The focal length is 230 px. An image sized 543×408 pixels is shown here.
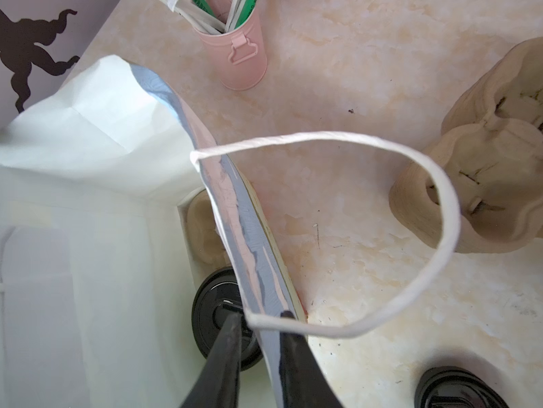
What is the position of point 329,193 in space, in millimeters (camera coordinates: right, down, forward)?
(87, -15, 356)

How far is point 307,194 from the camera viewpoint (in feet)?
1.180

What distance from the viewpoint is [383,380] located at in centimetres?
31.9

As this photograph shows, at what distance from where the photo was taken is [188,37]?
0.422 meters

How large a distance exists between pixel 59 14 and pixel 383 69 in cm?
64.6

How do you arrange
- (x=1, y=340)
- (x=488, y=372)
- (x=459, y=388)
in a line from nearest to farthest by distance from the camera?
(x=1, y=340)
(x=459, y=388)
(x=488, y=372)

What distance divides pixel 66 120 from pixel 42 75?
0.560 m

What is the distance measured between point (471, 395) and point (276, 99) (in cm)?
44.4

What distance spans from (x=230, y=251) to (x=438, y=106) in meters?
0.409

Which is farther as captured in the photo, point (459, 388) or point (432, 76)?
point (432, 76)

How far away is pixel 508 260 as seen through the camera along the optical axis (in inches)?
12.65

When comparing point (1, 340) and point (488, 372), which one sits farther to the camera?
point (488, 372)

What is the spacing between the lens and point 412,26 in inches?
14.79

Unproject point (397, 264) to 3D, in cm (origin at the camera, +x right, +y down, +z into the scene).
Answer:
(17.5, 7.9, 33.4)

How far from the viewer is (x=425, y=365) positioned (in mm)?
316

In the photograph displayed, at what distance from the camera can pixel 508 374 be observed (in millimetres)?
307

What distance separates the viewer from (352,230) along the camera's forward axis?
0.346 m

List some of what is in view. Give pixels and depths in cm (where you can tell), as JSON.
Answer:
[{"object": "cardboard cup carrier", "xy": [203, 233]}, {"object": "white cord handle", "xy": [449, 211]}, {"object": "loose black lid", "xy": [453, 388], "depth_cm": 28.9}]
